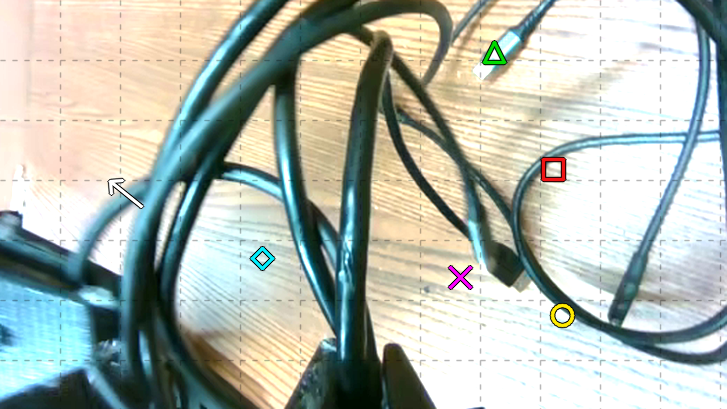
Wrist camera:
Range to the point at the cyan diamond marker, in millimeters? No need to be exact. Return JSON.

{"value_mm": 388}

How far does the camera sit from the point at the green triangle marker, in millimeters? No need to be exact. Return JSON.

{"value_mm": 242}

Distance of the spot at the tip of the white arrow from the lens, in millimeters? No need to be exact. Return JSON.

{"value_mm": 567}

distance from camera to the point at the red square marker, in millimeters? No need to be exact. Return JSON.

{"value_mm": 235}

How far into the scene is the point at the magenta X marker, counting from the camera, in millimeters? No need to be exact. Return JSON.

{"value_mm": 272}

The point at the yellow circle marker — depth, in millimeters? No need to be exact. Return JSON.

{"value_mm": 236}

